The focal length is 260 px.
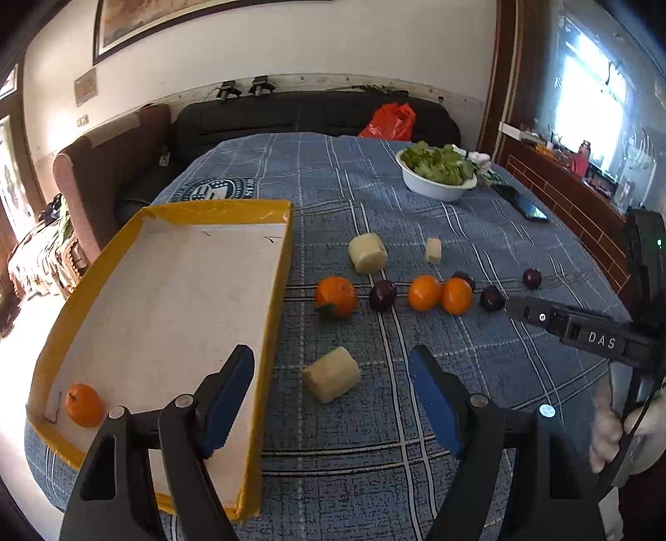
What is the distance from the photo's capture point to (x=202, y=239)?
11.71 inches

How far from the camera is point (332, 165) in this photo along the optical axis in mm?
509

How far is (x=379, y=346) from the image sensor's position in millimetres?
210

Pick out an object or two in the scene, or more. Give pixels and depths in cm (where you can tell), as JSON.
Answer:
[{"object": "dark sofa", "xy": [316, 112], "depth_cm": 126.7}, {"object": "yellow-rimmed white tray", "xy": [266, 291]}, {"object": "dark plum", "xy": [383, 294], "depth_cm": 22.7}, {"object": "red bag", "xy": [389, 121], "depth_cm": 98.9}]

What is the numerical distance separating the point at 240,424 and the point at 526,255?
420 millimetres

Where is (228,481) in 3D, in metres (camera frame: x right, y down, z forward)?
(-0.067, 0.131, 0.118)

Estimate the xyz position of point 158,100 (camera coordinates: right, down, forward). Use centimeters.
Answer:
(-126.8, -130.7, 119.2)

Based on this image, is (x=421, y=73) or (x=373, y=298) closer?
(x=373, y=298)

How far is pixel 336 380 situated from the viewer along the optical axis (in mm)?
162

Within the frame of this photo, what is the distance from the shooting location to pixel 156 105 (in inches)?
43.49

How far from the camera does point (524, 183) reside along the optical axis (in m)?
0.995

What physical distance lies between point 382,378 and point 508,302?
0.120 metres

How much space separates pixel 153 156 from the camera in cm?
116.5

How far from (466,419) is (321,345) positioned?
0.500ft

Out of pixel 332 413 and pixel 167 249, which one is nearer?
pixel 332 413

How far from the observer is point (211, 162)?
0.494 metres

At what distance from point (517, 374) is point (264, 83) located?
69.20 inches

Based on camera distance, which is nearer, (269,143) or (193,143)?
(269,143)
